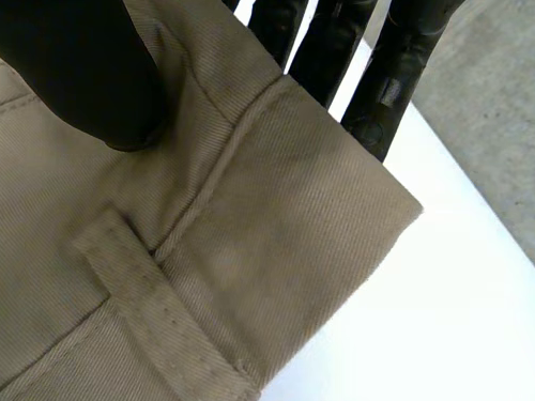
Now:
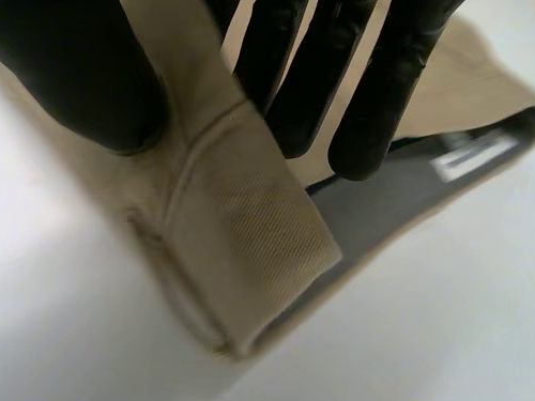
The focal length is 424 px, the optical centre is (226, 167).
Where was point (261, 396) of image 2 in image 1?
out of view
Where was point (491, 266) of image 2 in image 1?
out of view
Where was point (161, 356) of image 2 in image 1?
out of view
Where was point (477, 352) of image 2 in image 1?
out of view
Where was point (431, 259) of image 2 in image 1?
out of view
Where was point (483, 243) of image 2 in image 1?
out of view
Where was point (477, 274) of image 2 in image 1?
out of view
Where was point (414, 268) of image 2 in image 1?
out of view
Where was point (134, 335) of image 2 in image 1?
out of view
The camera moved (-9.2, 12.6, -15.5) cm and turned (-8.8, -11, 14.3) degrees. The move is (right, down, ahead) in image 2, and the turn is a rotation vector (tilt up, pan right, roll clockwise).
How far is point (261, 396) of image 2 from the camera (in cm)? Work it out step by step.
Match in image 1: out of view, so can't triangulate
Depth by eye ≈ 18.0 cm
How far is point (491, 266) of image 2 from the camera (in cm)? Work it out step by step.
Match in image 1: out of view, so can't triangulate
Depth by eye ≈ 23.6 cm
